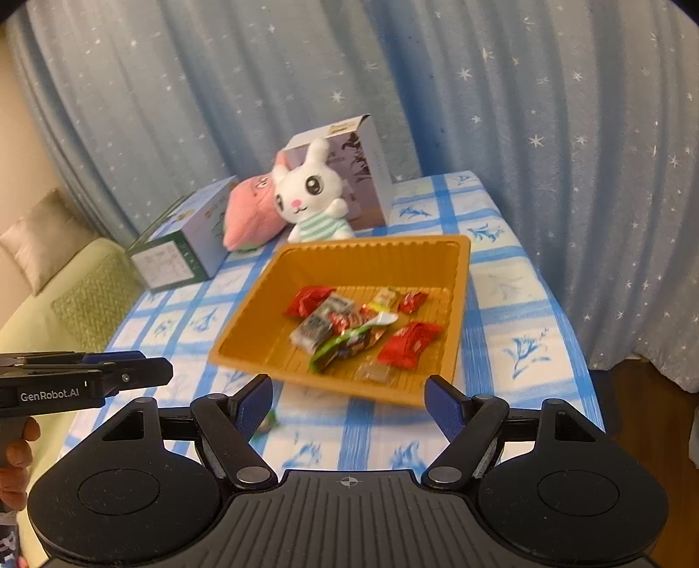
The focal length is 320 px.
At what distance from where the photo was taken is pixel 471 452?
0.213ft

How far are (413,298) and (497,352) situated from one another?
11.9 cm

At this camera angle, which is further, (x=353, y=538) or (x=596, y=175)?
(x=596, y=175)

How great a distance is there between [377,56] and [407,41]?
8.3 centimetres

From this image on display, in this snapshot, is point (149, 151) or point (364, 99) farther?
point (149, 151)

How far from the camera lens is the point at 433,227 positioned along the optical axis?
51.7 cm

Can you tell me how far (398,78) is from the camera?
0.562m

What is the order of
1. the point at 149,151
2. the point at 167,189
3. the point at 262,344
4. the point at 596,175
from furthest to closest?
the point at 167,189, the point at 149,151, the point at 596,175, the point at 262,344

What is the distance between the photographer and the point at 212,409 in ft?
0.276

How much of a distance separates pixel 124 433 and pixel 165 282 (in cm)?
68.2

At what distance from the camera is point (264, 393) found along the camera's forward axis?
11.9cm

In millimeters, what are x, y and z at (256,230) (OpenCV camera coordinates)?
(-176, -139, 602)

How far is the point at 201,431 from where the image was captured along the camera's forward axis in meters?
0.075

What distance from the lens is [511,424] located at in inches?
3.21

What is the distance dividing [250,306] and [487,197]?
44.9cm

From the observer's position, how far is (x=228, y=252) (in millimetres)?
697

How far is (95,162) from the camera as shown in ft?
3.340

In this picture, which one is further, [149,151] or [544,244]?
[149,151]

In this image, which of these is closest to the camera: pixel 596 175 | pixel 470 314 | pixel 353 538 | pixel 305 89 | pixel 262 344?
pixel 353 538

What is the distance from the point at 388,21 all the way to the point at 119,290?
4.454 ft

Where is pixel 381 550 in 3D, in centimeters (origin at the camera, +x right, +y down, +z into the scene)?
(0.5, 3.7, 3.9)

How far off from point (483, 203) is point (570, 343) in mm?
323

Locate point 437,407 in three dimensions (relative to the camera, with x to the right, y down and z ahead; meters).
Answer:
(0.034, 0.040, 0.117)
